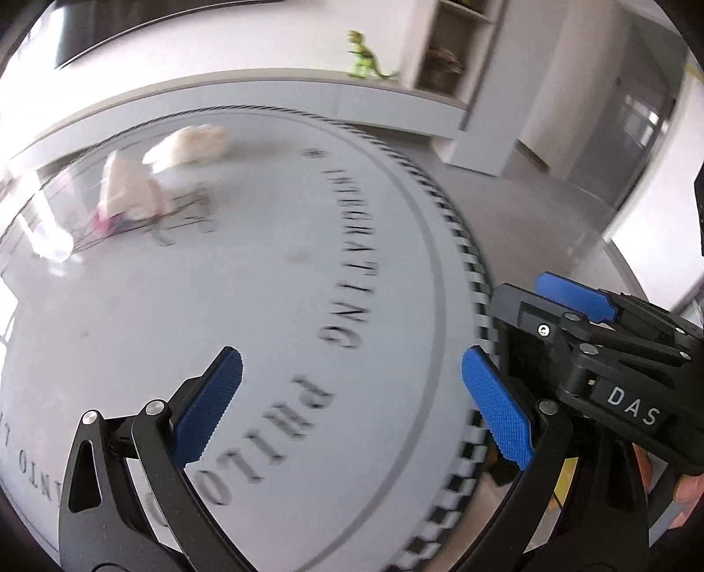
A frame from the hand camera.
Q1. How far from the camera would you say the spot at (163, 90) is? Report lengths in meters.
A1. 0.803 m

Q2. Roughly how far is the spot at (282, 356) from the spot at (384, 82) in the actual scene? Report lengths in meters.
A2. 1.334 m

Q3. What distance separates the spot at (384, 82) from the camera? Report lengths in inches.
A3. 41.1 in

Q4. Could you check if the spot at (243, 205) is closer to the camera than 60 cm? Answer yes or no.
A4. yes

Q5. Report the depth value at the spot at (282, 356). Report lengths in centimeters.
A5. 16.6 cm

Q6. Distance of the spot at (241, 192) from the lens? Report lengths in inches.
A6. 10.4 in

